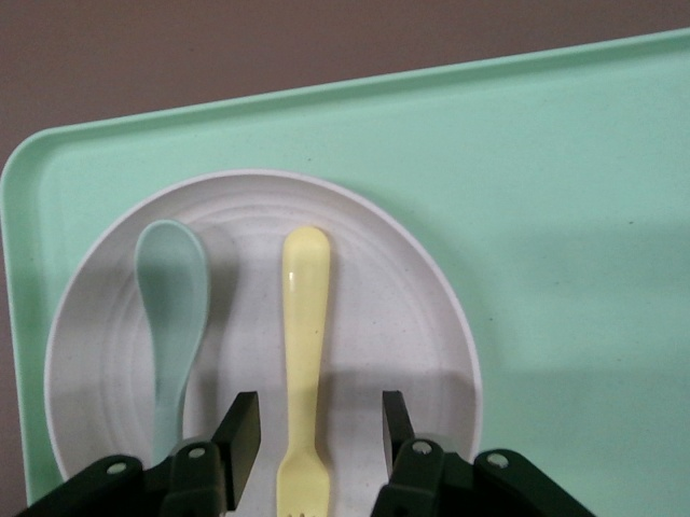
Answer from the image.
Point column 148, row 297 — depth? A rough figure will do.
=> about 20 centimetres
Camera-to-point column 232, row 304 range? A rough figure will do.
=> about 21 centimetres
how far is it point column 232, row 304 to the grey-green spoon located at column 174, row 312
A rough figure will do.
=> about 3 centimetres
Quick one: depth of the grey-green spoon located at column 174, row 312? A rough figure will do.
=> about 20 centimetres
